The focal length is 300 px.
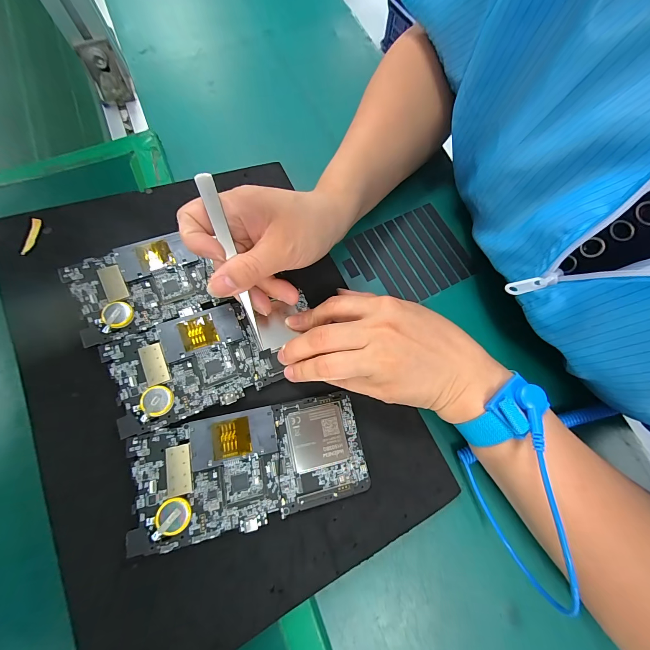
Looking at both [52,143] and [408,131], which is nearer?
[408,131]

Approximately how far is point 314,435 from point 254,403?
1.99 inches

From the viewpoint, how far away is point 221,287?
0.199 m

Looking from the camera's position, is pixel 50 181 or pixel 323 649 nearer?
pixel 323 649

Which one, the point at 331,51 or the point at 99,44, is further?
the point at 331,51

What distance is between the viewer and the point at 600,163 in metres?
0.153

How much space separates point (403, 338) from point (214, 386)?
14.1 cm

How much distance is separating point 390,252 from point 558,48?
172mm

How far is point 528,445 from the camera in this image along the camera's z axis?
0.182 m

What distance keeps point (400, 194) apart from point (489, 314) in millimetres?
155

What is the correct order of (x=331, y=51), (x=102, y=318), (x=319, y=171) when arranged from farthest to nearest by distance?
1. (x=319, y=171)
2. (x=331, y=51)
3. (x=102, y=318)

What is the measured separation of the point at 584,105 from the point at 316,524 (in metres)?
0.298

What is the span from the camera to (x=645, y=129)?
134mm

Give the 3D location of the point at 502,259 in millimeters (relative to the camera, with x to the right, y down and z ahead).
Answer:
(134, -50, 227)

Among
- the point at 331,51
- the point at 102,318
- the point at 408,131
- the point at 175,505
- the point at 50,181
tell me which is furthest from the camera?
the point at 331,51

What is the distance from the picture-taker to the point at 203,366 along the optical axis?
8.84 inches

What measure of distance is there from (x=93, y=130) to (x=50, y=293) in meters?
0.233

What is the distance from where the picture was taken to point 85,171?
0.962 feet

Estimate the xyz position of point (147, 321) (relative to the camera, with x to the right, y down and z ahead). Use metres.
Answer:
(-0.135, -0.003, 0.227)

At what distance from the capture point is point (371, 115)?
0.261m

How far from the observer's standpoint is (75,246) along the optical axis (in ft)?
0.792

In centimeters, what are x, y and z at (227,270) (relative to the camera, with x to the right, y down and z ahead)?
(-6.4, -3.6, 19.6)

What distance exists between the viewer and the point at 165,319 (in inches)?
9.07
